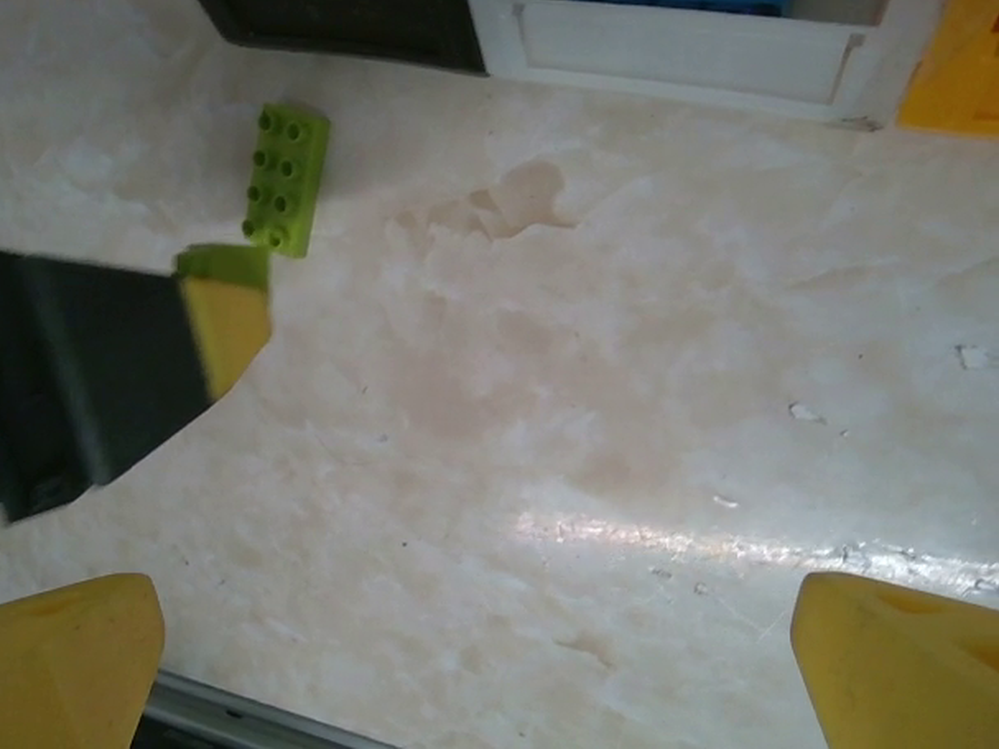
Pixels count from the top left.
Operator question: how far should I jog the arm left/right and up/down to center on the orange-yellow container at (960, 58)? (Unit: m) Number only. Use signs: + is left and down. [-0.112, -0.071]
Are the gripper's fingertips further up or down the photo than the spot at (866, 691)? up
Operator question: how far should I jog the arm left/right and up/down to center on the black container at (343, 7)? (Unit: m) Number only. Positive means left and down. [0.045, -0.086]
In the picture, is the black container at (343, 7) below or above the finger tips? above
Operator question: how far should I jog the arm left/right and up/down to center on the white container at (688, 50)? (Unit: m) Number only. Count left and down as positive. [-0.060, -0.072]
